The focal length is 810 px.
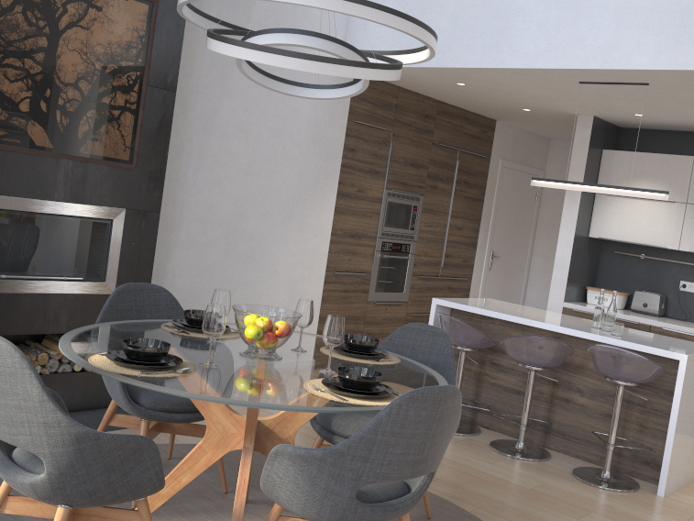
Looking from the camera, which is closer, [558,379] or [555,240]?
[558,379]

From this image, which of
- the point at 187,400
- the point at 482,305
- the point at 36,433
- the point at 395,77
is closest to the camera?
the point at 36,433

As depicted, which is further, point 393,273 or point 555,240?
point 393,273

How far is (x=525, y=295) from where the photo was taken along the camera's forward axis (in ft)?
30.6

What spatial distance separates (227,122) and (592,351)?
2.90m

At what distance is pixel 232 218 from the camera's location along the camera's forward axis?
5.89 metres

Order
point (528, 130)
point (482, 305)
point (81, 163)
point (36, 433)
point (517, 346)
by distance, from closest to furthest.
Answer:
point (36, 433) < point (81, 163) < point (517, 346) < point (482, 305) < point (528, 130)

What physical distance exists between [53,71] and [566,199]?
443 cm

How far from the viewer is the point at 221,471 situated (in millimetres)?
3824

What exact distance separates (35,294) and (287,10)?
277 centimetres

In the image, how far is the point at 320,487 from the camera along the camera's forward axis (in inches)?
101

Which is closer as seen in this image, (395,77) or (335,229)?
(395,77)

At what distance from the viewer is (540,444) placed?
5420 mm

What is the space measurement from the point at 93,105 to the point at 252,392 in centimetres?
256

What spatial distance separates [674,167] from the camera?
266 inches

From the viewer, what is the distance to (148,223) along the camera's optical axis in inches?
197

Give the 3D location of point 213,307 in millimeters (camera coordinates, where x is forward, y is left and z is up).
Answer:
(2926, 474, -168)

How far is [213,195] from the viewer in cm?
573

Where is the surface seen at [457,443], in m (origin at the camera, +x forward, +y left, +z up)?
(5.23, -0.72, -1.18)

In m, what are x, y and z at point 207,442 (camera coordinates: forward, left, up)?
(3.25, 0.55, -0.72)

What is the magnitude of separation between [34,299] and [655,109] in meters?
4.62

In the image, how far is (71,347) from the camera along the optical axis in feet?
9.74

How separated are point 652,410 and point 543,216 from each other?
454cm
